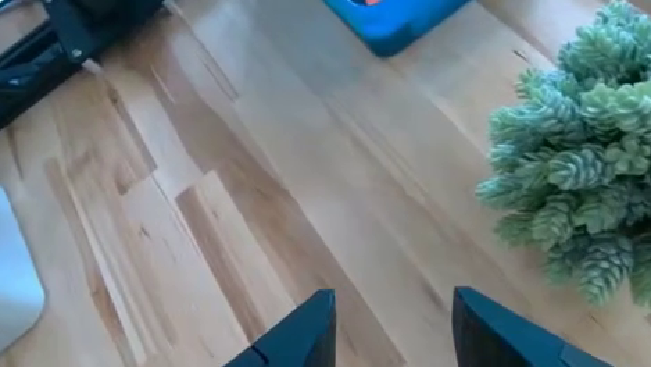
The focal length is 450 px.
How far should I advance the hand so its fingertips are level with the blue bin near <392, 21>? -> 28.4 centimeters
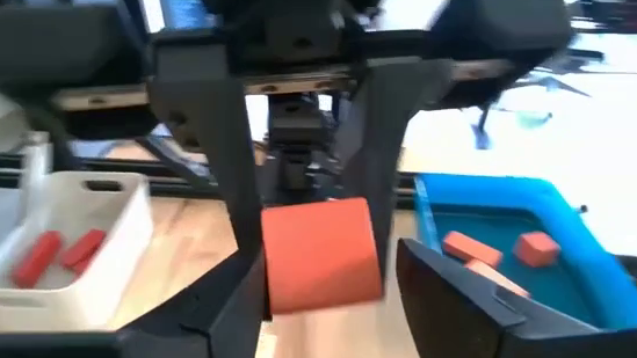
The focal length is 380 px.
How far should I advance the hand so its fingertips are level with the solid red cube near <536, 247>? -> 30.8 centimeters
